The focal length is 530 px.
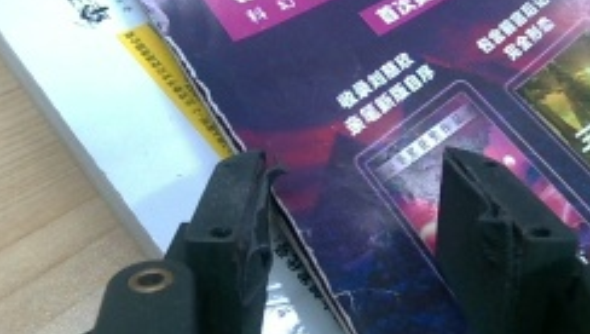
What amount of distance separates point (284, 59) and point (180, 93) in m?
0.025

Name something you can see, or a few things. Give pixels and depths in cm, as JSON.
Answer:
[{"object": "purple magazine", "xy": [535, 20], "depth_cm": 14.3}, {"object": "white book", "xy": [88, 81], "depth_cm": 11.2}]

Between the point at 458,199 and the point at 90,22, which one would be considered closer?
the point at 458,199

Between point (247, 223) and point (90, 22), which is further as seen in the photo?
point (90, 22)

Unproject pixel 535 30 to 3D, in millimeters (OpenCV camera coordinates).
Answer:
(65, -37, 141)

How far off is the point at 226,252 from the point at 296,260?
30 mm

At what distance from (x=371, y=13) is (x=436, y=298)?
3.10 inches

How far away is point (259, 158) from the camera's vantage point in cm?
9.3

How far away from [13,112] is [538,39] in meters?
0.145

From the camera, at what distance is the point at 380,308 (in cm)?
9.0

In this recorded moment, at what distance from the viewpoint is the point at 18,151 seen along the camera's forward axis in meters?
0.141

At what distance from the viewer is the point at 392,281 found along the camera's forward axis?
0.306ft

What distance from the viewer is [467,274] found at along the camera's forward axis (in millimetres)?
85

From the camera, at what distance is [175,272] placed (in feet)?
0.224

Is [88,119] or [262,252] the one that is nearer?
[262,252]

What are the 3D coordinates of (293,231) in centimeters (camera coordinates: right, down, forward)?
(0.0, 1.2, 9.7)

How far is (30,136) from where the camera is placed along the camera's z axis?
5.65 inches

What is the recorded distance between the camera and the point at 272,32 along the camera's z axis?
127 mm
